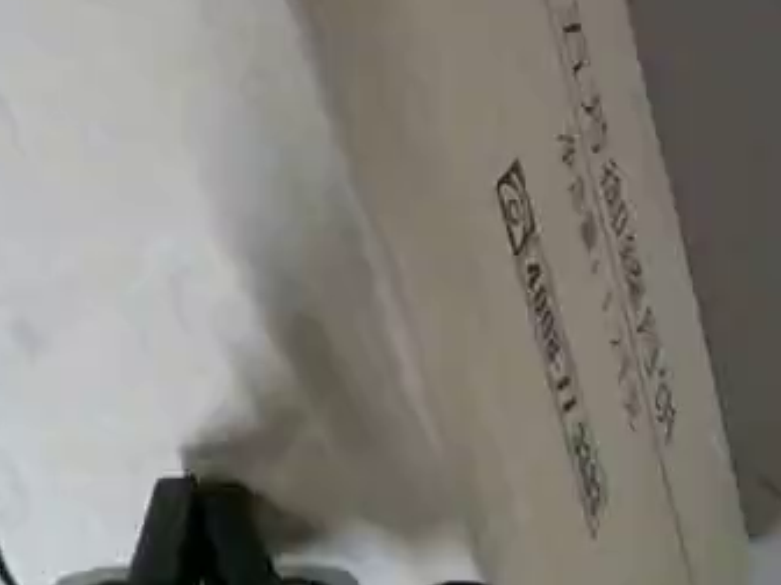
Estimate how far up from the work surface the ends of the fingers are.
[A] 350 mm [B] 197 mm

[B] 197 mm

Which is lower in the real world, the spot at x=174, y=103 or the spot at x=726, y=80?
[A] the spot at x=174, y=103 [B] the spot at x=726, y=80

[B] the spot at x=726, y=80

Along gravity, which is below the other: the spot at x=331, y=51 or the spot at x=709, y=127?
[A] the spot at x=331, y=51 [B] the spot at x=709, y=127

[B] the spot at x=709, y=127

